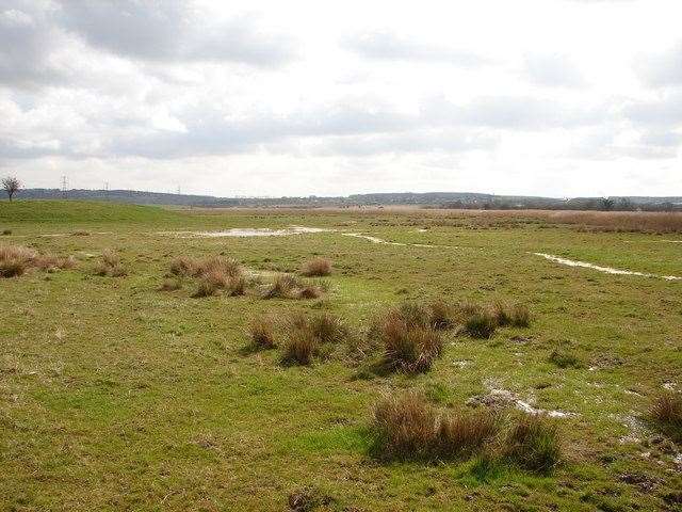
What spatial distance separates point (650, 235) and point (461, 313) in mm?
46510

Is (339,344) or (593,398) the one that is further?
(339,344)

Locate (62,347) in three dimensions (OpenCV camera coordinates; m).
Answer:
(-7.39, 2.42, 14.41)

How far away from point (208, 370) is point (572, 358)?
29.0 ft

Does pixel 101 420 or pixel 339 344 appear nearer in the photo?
pixel 101 420

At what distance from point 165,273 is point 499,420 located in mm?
22925

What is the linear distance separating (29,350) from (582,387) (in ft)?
44.1

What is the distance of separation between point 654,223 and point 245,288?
5694 centimetres

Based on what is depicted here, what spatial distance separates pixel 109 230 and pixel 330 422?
61.0 metres

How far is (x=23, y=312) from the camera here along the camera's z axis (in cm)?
1833

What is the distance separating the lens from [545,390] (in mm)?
11445

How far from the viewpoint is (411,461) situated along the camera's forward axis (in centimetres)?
851

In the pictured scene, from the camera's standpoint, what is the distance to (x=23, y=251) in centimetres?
2977

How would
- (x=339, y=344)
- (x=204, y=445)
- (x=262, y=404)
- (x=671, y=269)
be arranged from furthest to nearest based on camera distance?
(x=671, y=269), (x=339, y=344), (x=262, y=404), (x=204, y=445)

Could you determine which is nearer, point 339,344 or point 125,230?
point 339,344

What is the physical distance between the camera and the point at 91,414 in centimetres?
1020

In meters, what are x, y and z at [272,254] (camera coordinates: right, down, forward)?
(-5.00, -0.12, 39.50)

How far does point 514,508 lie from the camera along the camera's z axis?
725 centimetres

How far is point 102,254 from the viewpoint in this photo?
33.9 metres

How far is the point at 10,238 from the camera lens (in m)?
50.3

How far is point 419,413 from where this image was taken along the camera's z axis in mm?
9078

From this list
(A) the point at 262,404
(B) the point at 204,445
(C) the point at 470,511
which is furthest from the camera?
(A) the point at 262,404

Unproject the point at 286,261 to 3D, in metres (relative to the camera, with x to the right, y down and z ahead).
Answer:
(-3.55, 0.38, 35.12)
